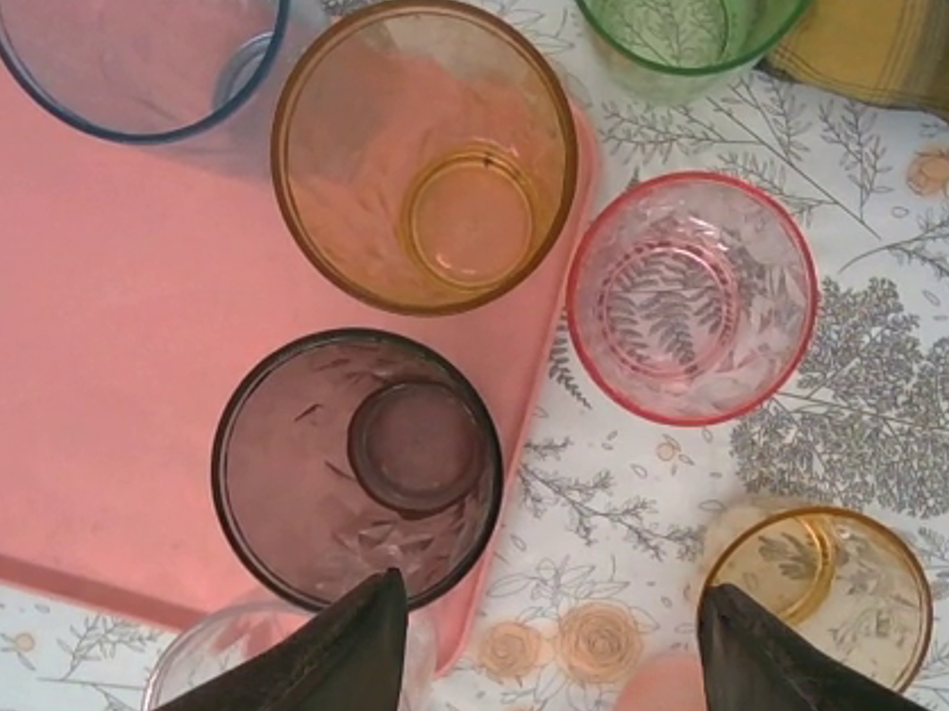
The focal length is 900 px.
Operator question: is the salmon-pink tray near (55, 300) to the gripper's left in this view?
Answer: yes
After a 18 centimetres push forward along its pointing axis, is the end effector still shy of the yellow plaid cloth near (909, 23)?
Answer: yes
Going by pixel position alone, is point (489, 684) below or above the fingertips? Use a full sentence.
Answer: In the camera image, point (489, 684) is below the fingertips.
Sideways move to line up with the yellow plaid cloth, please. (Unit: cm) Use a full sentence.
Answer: The left-right offset of the yellow plaid cloth with respect to the end effector is 12.4 centimetres to the right.
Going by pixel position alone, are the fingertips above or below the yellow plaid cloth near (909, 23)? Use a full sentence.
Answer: In the picture, the fingertips are below the yellow plaid cloth near (909, 23).
